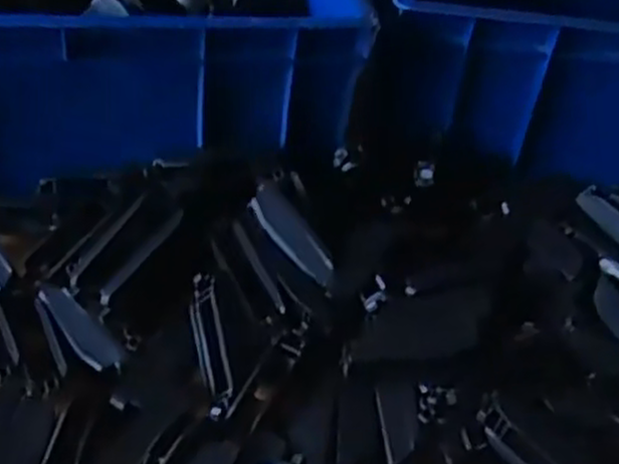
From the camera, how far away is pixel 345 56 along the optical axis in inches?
17.67

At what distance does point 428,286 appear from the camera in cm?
40.6

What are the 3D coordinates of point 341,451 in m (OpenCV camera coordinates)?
(0.014, 0.097, 0.349)

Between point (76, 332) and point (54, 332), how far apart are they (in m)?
0.011

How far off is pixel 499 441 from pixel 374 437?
0.056m

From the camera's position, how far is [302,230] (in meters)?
0.425

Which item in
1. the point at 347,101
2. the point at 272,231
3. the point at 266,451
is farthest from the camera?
the point at 347,101

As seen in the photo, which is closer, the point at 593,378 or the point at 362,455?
the point at 362,455

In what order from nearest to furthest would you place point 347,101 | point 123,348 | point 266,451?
point 266,451
point 123,348
point 347,101

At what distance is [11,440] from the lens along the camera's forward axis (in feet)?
1.105

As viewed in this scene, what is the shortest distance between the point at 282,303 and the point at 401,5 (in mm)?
190

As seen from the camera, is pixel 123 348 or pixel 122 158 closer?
pixel 123 348

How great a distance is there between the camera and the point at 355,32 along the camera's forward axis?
439 millimetres

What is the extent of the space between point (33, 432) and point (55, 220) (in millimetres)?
143

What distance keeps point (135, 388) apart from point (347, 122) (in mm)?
206

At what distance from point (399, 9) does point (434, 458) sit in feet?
0.827

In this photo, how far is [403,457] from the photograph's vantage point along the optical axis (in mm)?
354

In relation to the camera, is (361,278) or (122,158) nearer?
(361,278)

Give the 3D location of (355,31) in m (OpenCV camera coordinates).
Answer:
(0.025, -0.111, 0.438)

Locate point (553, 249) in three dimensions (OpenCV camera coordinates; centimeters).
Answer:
(14.2, 1.0, 46.4)

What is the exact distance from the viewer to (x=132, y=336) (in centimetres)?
38.7

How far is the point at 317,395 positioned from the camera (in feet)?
1.204

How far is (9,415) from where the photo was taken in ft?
1.147
